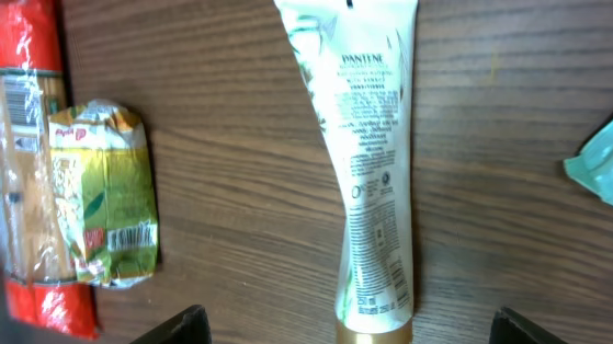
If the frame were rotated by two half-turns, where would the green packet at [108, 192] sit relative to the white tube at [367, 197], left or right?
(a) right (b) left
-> (b)
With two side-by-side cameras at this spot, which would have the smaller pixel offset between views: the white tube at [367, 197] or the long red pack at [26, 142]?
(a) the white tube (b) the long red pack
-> (b)
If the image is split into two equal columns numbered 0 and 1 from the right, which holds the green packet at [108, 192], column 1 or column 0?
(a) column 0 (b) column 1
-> (b)
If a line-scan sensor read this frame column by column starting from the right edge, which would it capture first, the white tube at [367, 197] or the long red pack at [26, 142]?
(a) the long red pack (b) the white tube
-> (b)
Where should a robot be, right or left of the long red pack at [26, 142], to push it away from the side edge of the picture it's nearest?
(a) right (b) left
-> (b)
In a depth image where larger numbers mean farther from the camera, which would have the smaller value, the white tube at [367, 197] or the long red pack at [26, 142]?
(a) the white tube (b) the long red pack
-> (a)
